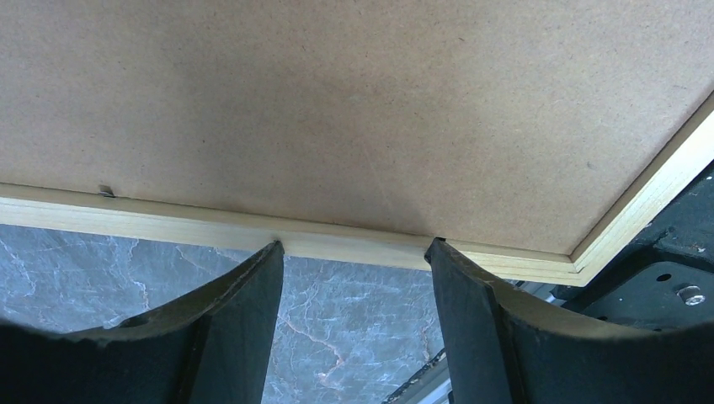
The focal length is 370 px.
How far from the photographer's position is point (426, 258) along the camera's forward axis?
0.155 metres

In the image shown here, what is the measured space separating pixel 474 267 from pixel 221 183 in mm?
94

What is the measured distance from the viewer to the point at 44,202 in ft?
0.437

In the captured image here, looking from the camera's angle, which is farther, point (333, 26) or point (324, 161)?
point (324, 161)

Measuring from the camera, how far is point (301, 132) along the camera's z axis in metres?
0.121

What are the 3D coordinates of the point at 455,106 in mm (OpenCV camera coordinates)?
(29, -31, 114)

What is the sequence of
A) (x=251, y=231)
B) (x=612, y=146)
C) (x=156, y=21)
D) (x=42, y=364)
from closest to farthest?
(x=42, y=364) < (x=156, y=21) < (x=612, y=146) < (x=251, y=231)

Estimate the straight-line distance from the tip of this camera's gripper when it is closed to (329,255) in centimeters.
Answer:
1.4

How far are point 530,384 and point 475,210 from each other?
0.285ft

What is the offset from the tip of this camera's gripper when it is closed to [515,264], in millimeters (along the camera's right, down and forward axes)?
(69, 8, 10)

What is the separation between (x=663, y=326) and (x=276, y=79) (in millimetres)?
240

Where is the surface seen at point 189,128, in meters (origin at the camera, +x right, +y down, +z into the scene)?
(-0.058, -0.025, 0.120)

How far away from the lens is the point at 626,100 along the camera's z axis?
0.366 ft

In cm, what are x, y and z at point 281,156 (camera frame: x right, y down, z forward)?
(-2.8, -1.7, 12.7)

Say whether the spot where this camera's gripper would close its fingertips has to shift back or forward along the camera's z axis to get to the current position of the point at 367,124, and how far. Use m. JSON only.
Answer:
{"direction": "back", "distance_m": 0.030}

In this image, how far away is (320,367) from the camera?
0.854 ft

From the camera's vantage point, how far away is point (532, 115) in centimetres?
11.6

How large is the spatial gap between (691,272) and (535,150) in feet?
0.391

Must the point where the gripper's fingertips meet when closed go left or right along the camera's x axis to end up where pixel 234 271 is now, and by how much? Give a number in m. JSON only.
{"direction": "left", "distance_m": 0.036}

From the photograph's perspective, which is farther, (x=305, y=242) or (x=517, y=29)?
(x=305, y=242)

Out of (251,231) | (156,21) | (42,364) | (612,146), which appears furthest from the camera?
(251,231)

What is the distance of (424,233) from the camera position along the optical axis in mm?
153

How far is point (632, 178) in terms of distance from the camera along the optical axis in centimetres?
13.1

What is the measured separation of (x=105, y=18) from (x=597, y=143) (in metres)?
0.154

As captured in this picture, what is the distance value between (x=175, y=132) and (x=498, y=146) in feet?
0.357

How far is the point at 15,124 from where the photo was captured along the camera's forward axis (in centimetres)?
11.9

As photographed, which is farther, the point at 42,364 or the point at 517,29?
the point at 517,29
